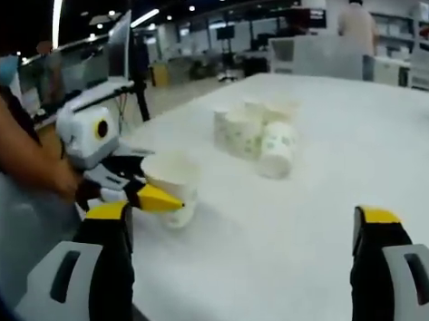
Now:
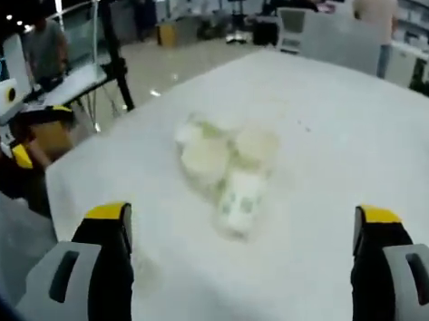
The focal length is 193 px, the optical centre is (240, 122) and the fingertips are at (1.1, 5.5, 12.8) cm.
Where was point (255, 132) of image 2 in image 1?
[278, 102]
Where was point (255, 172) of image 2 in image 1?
[286, 123]
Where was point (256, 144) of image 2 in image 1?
[282, 106]
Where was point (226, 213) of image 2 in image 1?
[270, 148]
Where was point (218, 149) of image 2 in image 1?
[252, 110]
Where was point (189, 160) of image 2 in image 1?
[231, 116]
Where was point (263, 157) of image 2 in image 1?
[290, 113]
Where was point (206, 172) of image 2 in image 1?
[247, 123]
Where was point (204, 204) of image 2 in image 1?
[244, 161]
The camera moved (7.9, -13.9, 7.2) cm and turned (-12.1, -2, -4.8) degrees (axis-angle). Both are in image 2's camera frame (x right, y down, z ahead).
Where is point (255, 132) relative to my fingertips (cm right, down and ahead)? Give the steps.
Same point in image 1: (278, 102)
Lens distortion: small
Corrected for the turn = (278, 102) rotated by (12.1, 2, 4.8) degrees = (290, 63)
Disparity in y = 63 - 132 = -69 px
Pixels from centre = 63 - 122 = -59 px
Depth = (focal length · move down - pixels from centre · move ahead) / disparity = (193 · (-13.9) - (-59) · 7.2) / (-69) = (-2682.7 - (-424.8)) / (-69) = -2257.9 / (-69) = 32.7 cm
Right of the camera = (x - centre x) · depth / focal length = (255 - 240) · 32.7 / 193 = 2.5 cm
Down from the camera = (y - centre y) · depth / focal length = (132 - 122) · 32.7 / 193 = 1.7 cm
Offset = (right, down, depth) - fingertips = (2.5, 1.7, 32.7) - (1.1, 5.5, 12.8) = (1.4, -3.8, 19.9) cm
If I closed now, would that point be between the fingertips? no
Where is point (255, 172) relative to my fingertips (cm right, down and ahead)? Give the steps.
Same point in image 1: (286, 123)
Lens distortion: small
Corrected for the turn = (286, 123) rotated by (12.1, 2, 4.8) degrees = (296, 86)
Disparity in y = 86 - 172 = -86 px
Pixels from centre = 86 - 122 = -36 px
Depth = (focal length · move down - pixels from centre · move ahead) / disparity = (193 · (-13.9) - (-36) · 7.2) / (-86) = (-2682.7 - (-259.2)) / (-86) = -2423.5 / (-86) = 28.2 cm
Right of the camera ≈ 2.2 cm
Down from the camera ≈ 7.5 cm
Offset = (right, down, depth) - fingertips = (2.2, 7.5, 28.2) - (1.1, 5.5, 12.8) = (1.1, 2.0, 15.4) cm
If I closed now, would that point be between the fingertips? no
